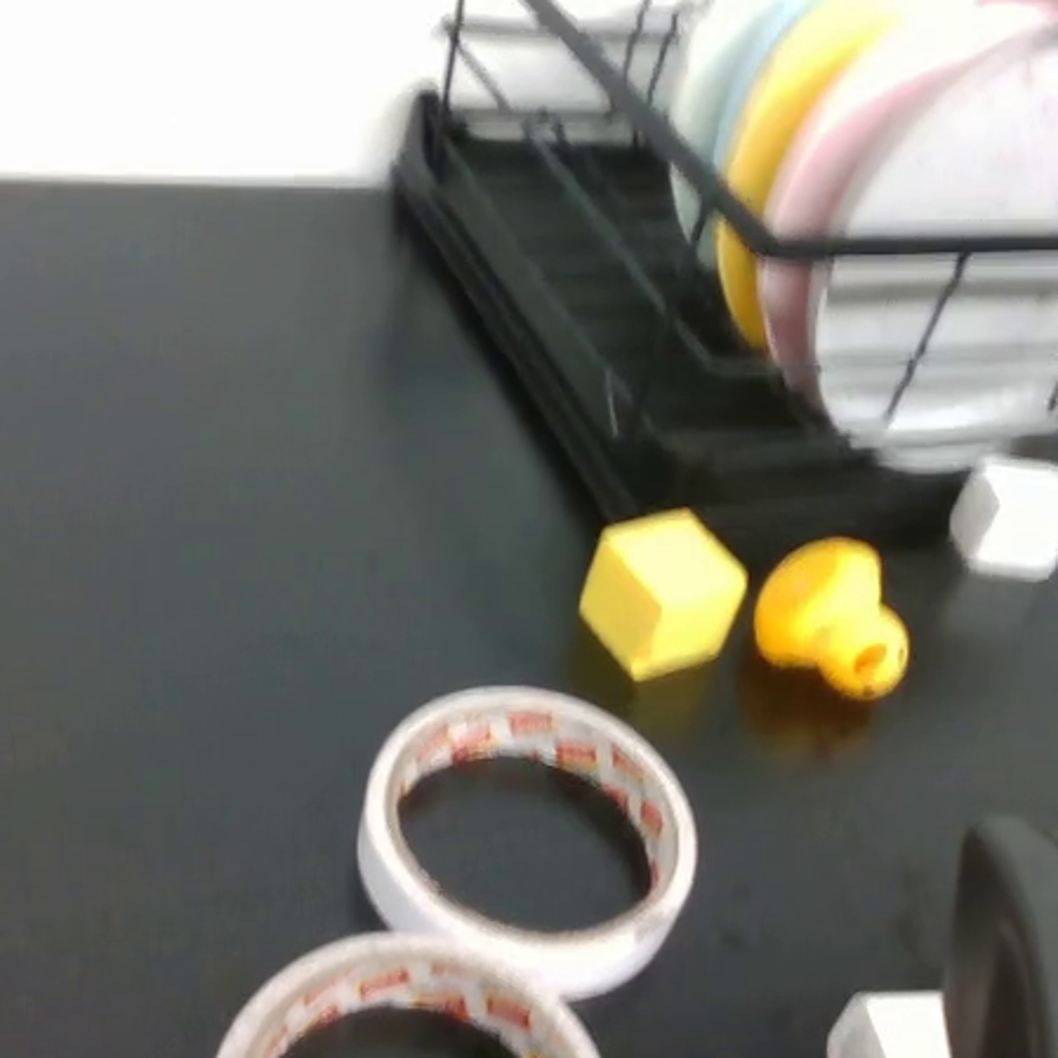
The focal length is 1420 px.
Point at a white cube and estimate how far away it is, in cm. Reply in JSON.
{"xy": [1021, 512], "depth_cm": 54.5}
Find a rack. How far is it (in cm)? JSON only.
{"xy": [538, 199], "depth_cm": 70.7}
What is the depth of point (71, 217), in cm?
62.9
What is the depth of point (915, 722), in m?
0.48
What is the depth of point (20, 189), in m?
0.64
